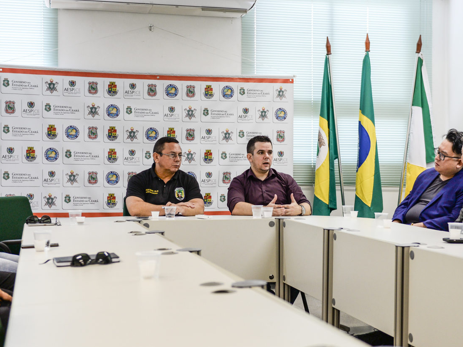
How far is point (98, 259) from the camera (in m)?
2.135
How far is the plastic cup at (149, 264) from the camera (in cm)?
181.2
